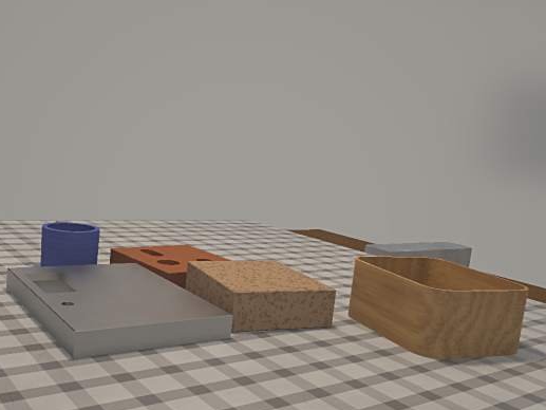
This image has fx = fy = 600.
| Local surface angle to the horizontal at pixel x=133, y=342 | 90 deg |
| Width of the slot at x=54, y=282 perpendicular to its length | 29 millimetres |
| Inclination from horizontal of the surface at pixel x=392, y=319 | 90 deg |
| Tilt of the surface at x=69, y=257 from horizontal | 89 deg |
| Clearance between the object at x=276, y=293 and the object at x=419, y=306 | 31 millimetres |
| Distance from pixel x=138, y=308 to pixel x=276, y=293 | 101 millimetres |
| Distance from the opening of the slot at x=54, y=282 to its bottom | 6 millimetres |
